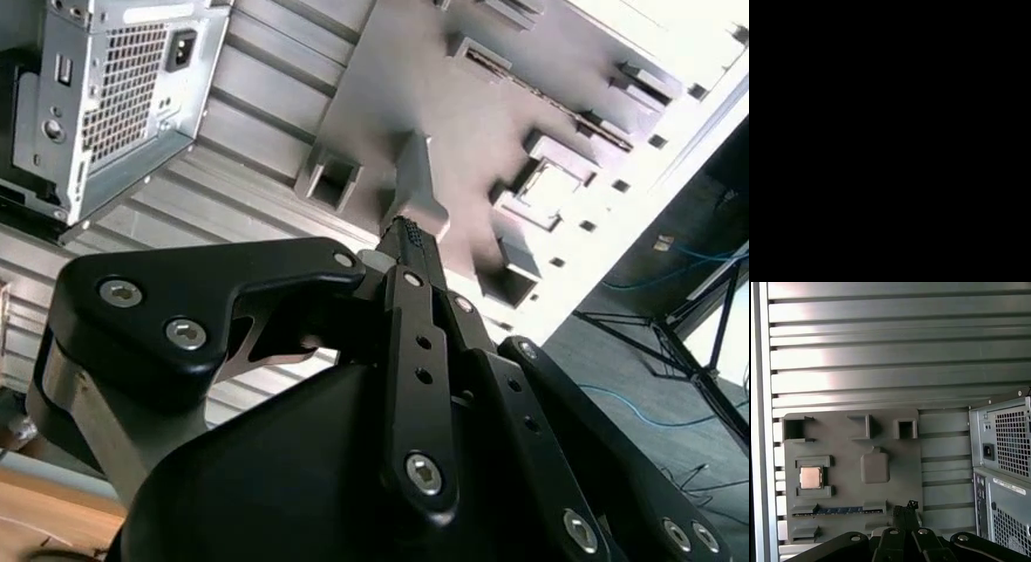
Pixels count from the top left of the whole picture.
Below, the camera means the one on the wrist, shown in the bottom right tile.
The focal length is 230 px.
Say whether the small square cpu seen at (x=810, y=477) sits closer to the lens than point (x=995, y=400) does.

no

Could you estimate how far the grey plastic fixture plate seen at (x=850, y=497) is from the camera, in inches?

Depth: 14.5 in.

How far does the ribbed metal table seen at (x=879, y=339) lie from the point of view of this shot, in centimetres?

38.9 cm, roughly.

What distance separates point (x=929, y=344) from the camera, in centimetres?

That's 39.1 cm.

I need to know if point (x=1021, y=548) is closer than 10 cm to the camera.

no

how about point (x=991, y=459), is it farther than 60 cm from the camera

no

